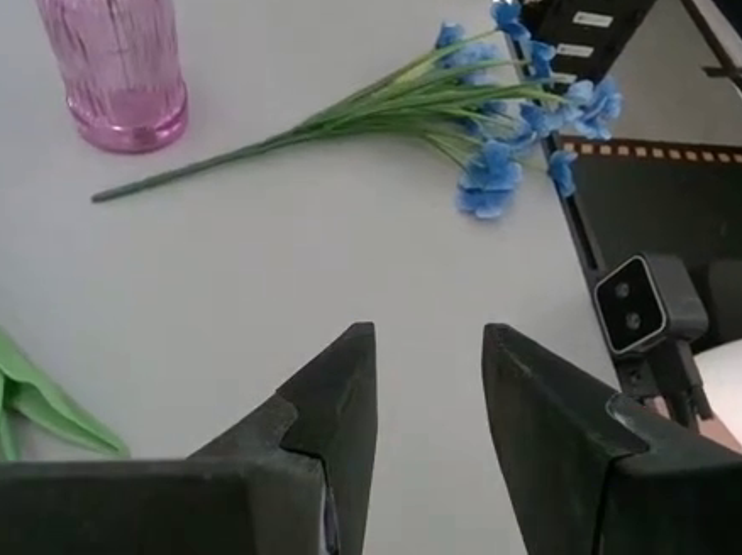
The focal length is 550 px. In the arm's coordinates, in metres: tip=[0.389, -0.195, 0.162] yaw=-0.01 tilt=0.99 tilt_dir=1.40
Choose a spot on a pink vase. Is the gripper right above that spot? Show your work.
Pink vase: pixel (112, 48)
Going straight down, the gripper lands at: (319, 510)
Offset right in the picture ~ -0.123 m
Offset up in the picture ~ 0.188 m
Picture right, in the arm's axes = (cos(yaw), sin(yaw)) = (cos(-0.01), sin(-0.01)) = (1.000, -0.010)
Picture up, in the arm's axes = (-sin(yaw), cos(yaw)) = (0.010, 1.000)
Move = offset right * picture right + offset up * picture up = -0.123 * (1.000, -0.010) + 0.188 * (0.010, 1.000) = (-0.121, 0.189) m
New position = tip + move = (0.389, -0.195) + (-0.121, 0.189) = (0.268, -0.006) m
Distance to move = sqrt((-0.121)**2 + 0.189**2) = 0.224 m
Lined up (within 0.02 m)? 0.224 >= 0.02, so no
